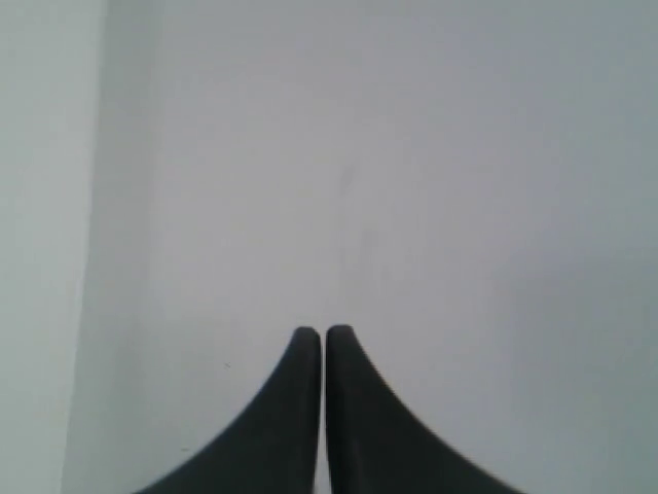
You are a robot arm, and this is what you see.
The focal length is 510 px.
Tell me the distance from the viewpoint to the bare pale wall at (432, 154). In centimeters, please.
Roughly 55.0 centimeters.
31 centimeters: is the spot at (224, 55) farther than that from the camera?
Yes.
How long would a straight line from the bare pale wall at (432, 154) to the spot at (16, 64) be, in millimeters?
~480 millimeters
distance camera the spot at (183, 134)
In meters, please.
The spot at (183, 134) sits about 0.614 meters away.
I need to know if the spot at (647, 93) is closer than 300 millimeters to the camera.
No.
